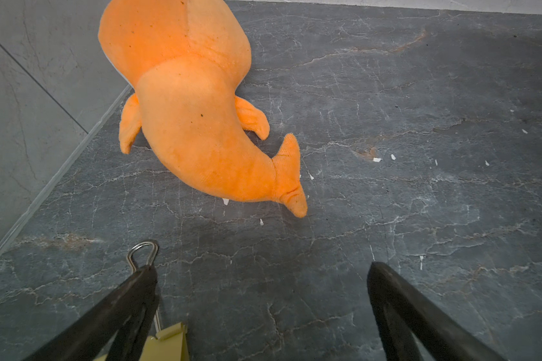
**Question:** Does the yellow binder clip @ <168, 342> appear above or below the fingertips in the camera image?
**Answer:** Below.

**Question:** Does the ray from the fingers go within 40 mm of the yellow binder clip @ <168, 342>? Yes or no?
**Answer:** No.

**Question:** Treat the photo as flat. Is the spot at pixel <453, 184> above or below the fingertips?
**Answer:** Above.

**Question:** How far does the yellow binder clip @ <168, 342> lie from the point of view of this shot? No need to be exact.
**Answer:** 117 mm.

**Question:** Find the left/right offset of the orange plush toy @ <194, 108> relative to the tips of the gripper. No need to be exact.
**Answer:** Left 46 mm.

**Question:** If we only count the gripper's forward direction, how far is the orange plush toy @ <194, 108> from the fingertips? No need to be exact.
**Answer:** 83 mm.

